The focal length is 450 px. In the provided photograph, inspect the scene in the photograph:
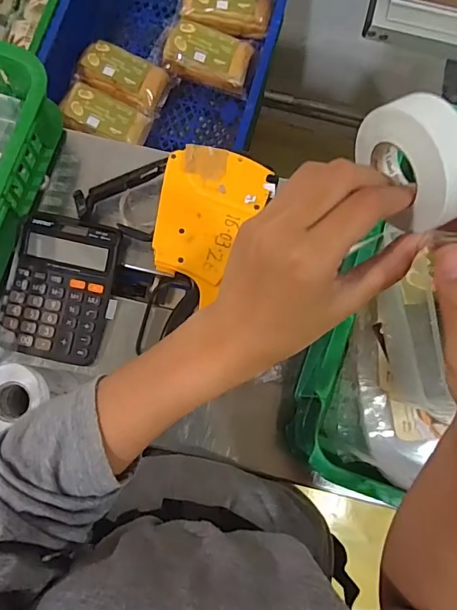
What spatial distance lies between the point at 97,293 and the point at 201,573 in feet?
1.025

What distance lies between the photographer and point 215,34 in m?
0.922

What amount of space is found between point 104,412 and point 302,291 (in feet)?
0.453

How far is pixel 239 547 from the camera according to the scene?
324 mm

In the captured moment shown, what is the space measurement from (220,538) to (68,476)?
13.2cm

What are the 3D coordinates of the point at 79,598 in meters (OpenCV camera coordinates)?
(-0.081, 0.155, 0.231)

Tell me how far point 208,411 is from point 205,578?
0.802ft

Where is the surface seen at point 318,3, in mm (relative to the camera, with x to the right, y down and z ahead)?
(232, -832, 1275)

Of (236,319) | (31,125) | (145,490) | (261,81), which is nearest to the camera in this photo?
(236,319)

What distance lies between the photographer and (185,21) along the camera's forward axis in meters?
0.932

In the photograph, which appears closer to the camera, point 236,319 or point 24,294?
point 236,319

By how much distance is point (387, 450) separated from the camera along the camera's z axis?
0.496 meters

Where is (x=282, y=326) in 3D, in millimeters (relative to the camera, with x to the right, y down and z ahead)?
(24, 11, 227)

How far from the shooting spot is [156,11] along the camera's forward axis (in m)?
1.020

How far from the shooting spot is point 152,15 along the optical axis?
3.350 feet

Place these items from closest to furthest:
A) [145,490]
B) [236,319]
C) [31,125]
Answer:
1. [236,319]
2. [145,490]
3. [31,125]

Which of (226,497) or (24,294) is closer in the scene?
(226,497)

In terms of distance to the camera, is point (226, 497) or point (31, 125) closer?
point (226, 497)

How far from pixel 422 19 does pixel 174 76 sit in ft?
1.936

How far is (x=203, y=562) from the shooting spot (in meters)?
0.294

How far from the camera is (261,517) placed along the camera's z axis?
40.8 centimetres

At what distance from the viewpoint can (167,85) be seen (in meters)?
0.947

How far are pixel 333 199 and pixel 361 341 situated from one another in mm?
330
